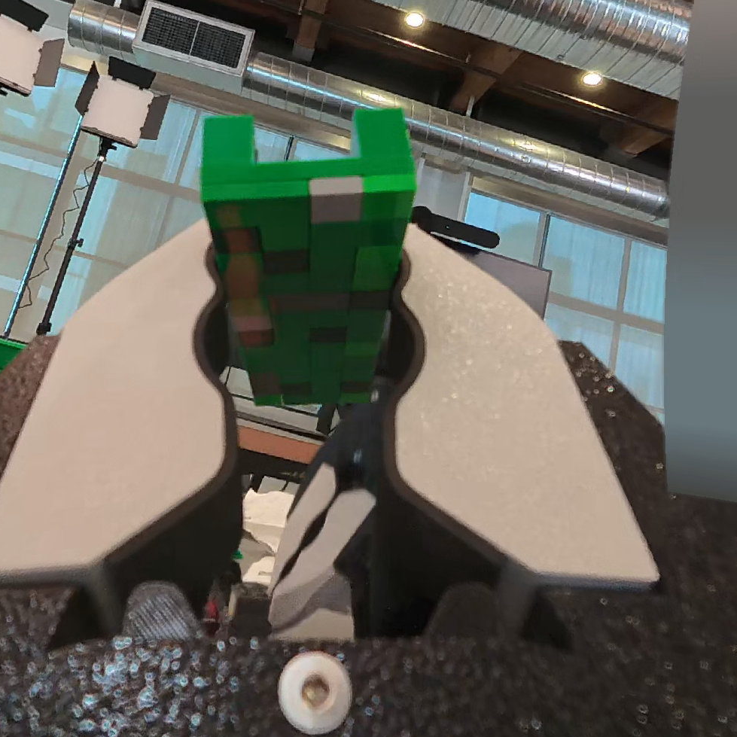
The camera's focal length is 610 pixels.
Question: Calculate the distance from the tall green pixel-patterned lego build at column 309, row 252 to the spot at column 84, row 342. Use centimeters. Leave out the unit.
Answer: 4

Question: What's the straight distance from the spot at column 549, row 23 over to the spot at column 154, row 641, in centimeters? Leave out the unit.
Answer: 314

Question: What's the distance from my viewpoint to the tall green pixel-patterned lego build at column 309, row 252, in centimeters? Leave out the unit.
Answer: 11

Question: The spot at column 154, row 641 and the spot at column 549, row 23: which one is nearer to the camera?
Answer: spot at column 154, row 641

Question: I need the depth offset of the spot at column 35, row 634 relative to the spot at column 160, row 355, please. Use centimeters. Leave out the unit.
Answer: -3

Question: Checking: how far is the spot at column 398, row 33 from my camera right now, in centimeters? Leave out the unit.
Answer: 378

